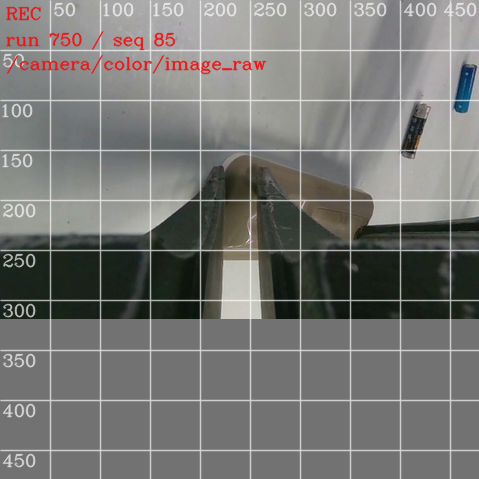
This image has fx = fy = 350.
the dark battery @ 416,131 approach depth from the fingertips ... 8.9 cm
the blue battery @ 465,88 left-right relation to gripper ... Right
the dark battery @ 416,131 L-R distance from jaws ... Right: 13.0 cm
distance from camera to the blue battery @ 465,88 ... 30.0 cm
